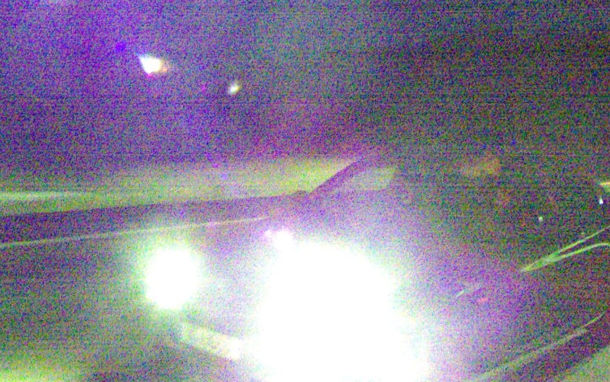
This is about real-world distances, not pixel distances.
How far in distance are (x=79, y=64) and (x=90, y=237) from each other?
28.2 metres

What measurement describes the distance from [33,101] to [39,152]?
12591 mm

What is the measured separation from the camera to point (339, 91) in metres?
50.8

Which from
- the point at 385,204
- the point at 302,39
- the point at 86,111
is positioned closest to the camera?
the point at 385,204

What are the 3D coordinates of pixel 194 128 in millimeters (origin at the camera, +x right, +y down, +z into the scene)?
(-6519, -3503, 40445)

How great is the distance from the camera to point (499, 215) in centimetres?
483

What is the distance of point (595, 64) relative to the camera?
83.5m

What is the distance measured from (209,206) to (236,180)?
10.9ft

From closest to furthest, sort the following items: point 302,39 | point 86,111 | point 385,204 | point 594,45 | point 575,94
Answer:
point 385,204 < point 86,111 < point 302,39 < point 575,94 < point 594,45

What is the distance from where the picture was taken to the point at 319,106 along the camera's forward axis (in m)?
45.9

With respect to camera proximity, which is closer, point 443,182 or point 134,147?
point 443,182

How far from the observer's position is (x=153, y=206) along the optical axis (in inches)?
563

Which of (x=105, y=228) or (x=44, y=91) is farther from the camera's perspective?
(x=44, y=91)

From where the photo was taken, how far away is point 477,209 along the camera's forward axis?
5077 mm

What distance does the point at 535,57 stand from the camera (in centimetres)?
7776

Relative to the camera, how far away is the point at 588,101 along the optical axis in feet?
236

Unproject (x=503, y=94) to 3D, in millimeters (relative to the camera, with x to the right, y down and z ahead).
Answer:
(21402, -10377, 80998)

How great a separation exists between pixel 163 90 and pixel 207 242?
27.7 meters

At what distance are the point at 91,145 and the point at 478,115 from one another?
6112 cm

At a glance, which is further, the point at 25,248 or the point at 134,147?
the point at 134,147

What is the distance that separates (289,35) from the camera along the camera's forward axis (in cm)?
4559

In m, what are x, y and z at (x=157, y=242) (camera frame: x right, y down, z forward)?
(-2.04, 0.69, 9.54)

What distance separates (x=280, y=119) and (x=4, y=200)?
35.6 metres
